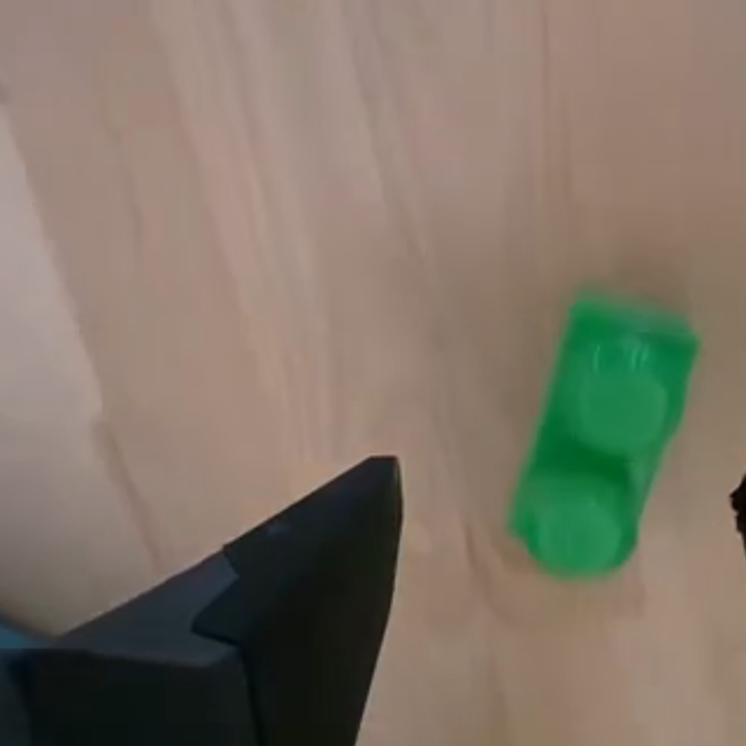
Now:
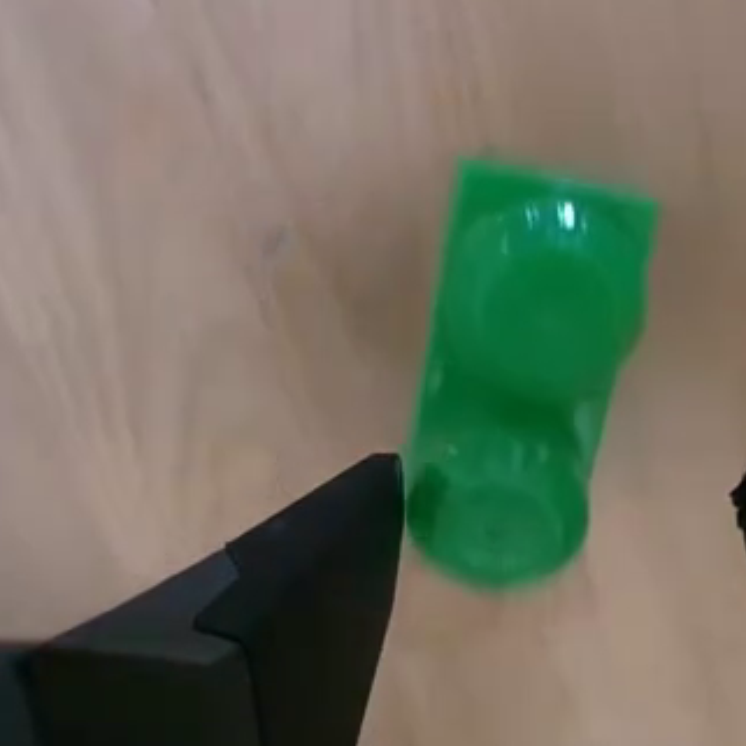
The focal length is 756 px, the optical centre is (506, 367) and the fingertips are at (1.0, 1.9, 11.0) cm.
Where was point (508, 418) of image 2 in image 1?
[591, 466]
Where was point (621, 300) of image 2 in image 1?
[668, 399]
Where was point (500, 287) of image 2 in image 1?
[592, 387]
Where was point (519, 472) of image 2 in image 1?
[593, 502]
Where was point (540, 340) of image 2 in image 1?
[618, 416]
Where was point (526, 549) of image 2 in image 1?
[594, 554]
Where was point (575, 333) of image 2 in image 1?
[640, 414]
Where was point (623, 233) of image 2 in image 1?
[673, 359]
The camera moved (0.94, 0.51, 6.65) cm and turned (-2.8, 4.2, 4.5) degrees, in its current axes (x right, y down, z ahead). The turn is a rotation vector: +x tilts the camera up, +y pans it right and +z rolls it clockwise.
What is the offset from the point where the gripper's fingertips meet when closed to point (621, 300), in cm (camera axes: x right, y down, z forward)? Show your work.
Same point in image 1: (668, 399)
Lens distortion: small
Corrected for the turn = (668, 399) rotated by (2.8, -4.2, -4.5) degrees = (611, 351)
Disparity in y = 351 - 300 = 51 px
Pixels from centre = 351 - 367 = -16 px
Depth = (focal length · move down - pixels from centre · move ahead) / disparity = (756 · 0.51 - (-16) · 6.65) / 51 = (385.56 - (-106.4)) / 51 = 491.96 / 51 = 9.6 cm
Right of the camera = (x - centre x) · depth / focal length = (621 - 506) · 9.6 / 756 = 1.5 cm
Down from the camera = (y - centre y) · depth / focal length = (300 - 367) · 9.6 / 756 = -0.9 cm
Offset = (right, down, depth) - fingertips = (1.5, -0.9, 9.6) - (1.0, 1.9, 11.0) = (0.5, -2.8, -1.4) cm
Between the fingers? no
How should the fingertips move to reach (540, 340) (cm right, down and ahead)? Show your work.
Same point in image 1: (618, 416)
Lens distortion: small
Corrected for the turn = (618, 416) rotated by (2.8, -4.2, -4.5) degrees = (564, 372)
Disparity in y = 372 - 340 = 32 px
Pixels from centre = 372 - 367 = 5 px
Depth = (focal length · move down - pixels from centre · move ahead) / disparity = (756 · 0.51 - 5 · 6.65) / 32 = (385.56 - 33.25) / 32 = 352.31 / 32 = 11.0 cm
Right of the camera = (x - centre x) · depth / focal length = (540 - 506) · 11.0 / 756 = 0.5 cm
Down from the camera = (y - centre y) · depth / focal length = (340 - 367) · 11.0 / 756 = -0.4 cm
Offset = (right, down, depth) - fingertips = (0.5, -0.4, 11.0) - (1.0, 1.9, 11.0) = (-0.5, -2.3, 0.0) cm
Between the fingers? no
